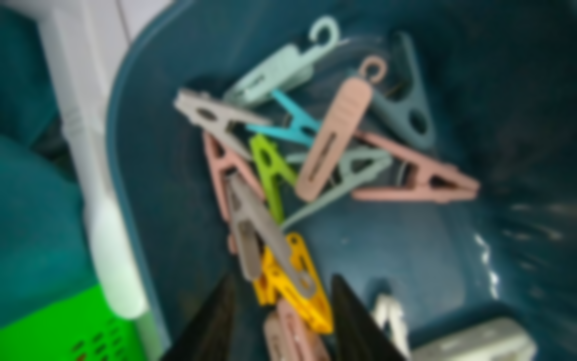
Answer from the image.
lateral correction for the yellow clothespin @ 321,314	right
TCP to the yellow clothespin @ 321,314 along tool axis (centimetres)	0.6
